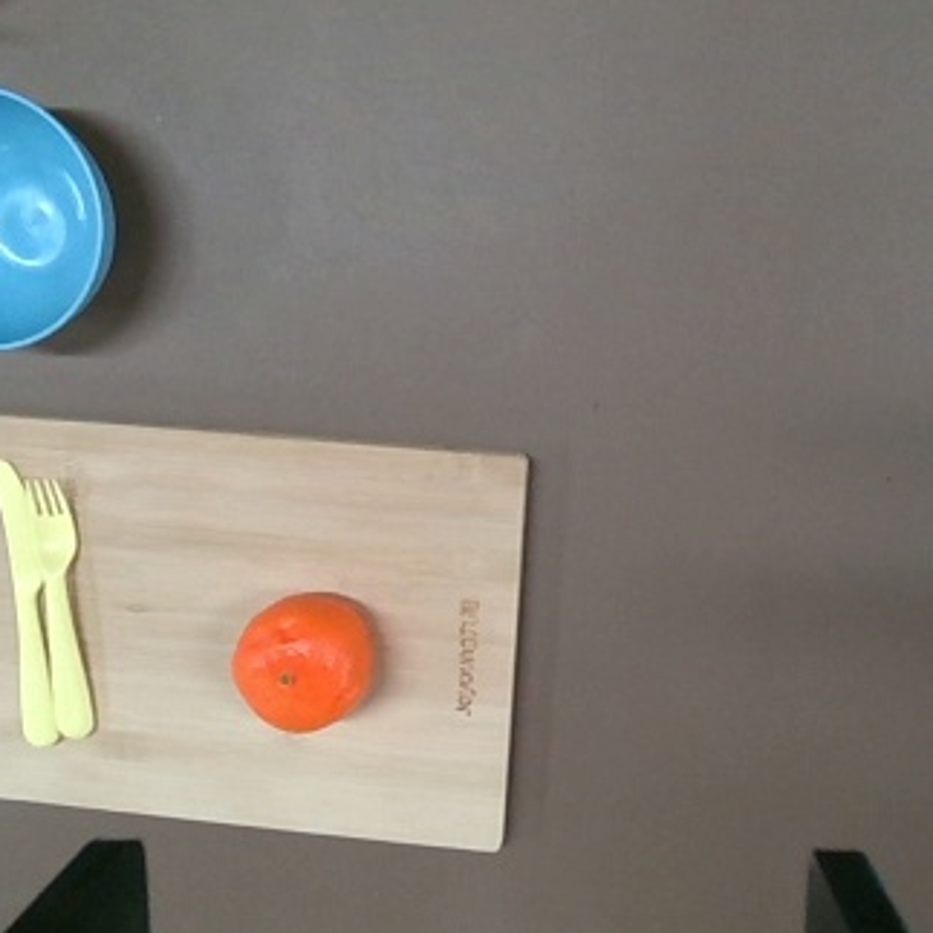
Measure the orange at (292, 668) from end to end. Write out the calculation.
Real span ≈ 7.5 cm
Opposite edges: (244, 693), (370, 630)
Span in pixels = √((370 - 244)² + (693 - 630)²) = 141 px
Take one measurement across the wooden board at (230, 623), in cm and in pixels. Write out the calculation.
Real span ≈ 23.5 cm
Opposite edges: (216, 818), (245, 438)
Span in pixels = √((245 - 216)² + (818 - 438)²) = 381 px
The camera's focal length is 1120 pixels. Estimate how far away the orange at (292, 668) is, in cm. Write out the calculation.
Distance from the camera = focal length × real span / span in pixels = 1120 × 7.5 / 141 = 59.6 cm
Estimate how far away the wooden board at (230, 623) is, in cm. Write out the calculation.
Distance from the camera = focal length × real span / span in pixels = 1120 × 23.5 / 381 = 69.1 cm
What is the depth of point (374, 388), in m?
0.633
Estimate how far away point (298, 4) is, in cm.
59.8
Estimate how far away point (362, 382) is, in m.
0.633
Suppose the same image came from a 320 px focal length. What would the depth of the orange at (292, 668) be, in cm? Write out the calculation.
Distance from the camera = focal length × real span / span in pixels = 320 × 7.5 / 141 = 17.0 cm
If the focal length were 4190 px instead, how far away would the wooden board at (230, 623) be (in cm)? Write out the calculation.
Distance from the camera = focal length × real span / span in pixels = 4190 × 23.5 / 381 = 258.4 cm
